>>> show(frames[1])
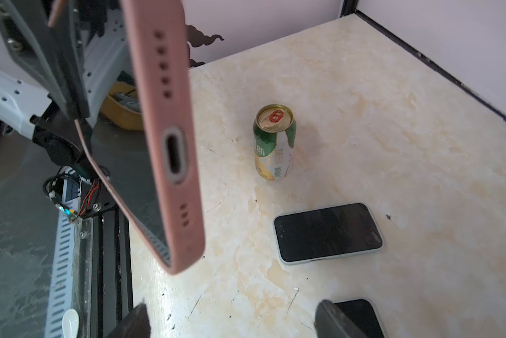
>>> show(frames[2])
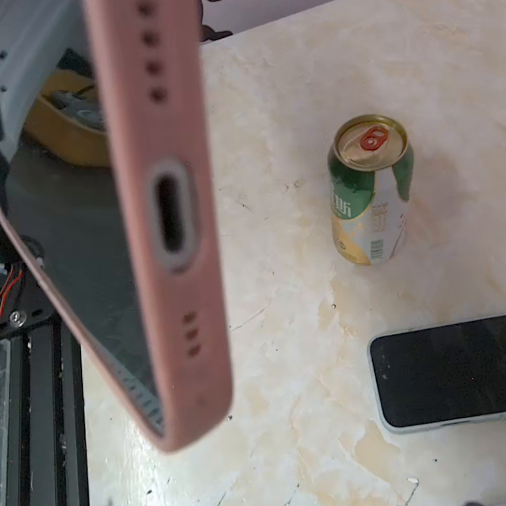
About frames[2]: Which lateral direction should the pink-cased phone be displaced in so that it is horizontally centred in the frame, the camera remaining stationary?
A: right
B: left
A
